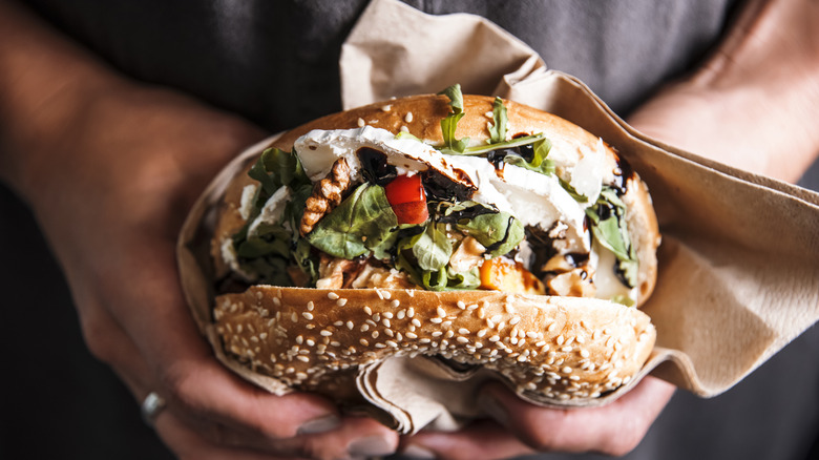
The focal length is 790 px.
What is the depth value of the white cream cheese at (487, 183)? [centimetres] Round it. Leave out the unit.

22

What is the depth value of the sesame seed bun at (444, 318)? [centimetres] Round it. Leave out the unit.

21

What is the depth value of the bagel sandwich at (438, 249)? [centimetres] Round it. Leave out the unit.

21

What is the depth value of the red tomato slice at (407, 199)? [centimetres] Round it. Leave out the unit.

21

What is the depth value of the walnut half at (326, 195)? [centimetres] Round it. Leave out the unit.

21

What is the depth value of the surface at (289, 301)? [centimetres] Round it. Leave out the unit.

22

